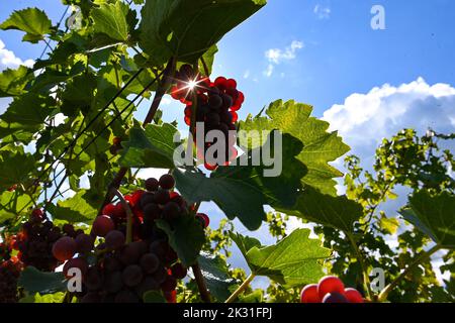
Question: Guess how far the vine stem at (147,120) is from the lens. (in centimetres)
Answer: Estimated at 75.0 centimetres.

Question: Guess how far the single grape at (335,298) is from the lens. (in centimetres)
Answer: Estimated at 47.4 centimetres.

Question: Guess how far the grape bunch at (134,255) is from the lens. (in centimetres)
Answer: Estimated at 56.2 centimetres.

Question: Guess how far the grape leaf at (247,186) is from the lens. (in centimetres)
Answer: Estimated at 61.6 centimetres.

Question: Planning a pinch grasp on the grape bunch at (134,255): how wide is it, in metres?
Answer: Around 0.093 metres, I'd say.

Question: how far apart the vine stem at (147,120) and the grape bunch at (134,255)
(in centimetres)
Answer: Around 22.3 centimetres, point to point.

